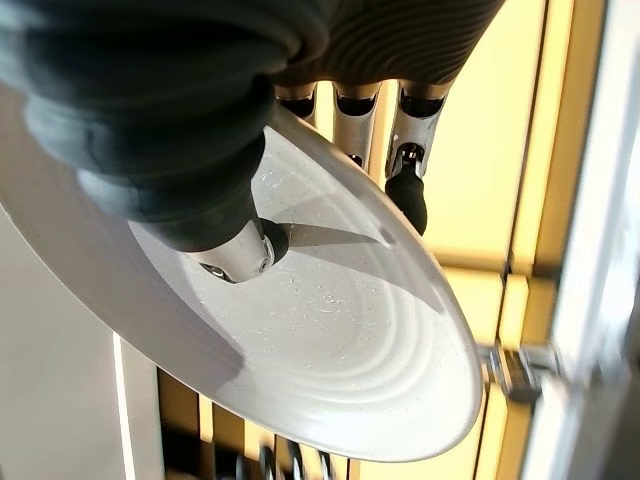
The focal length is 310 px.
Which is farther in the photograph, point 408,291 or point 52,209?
point 52,209

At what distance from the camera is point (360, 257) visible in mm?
114

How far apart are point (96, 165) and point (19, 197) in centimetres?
13.7

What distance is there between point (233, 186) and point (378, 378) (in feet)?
0.42

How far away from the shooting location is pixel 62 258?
0.536ft

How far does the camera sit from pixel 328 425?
0.18 meters

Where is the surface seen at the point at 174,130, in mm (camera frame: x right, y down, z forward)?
(-20, -19, 49)

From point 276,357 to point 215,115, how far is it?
0.17 metres

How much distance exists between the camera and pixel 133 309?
0.18m

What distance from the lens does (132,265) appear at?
7.03 inches

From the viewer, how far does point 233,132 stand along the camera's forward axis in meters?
0.06

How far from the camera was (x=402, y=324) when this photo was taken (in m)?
0.12

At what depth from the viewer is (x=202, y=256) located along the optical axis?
78 millimetres

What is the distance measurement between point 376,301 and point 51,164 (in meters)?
0.16

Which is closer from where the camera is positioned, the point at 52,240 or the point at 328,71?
the point at 328,71

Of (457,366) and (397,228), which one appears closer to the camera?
(397,228)

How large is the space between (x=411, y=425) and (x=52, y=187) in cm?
19.7

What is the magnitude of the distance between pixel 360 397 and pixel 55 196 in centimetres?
18.0

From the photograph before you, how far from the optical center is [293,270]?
0.14m

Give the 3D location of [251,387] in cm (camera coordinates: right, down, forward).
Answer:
(-3.3, 8.5, 20.1)

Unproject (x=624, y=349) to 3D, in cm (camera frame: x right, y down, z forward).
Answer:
(32.6, 9.8, 31.7)

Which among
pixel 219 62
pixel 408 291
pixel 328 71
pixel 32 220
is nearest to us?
pixel 219 62

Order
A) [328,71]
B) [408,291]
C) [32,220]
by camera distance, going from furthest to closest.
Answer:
[32,220] → [408,291] → [328,71]
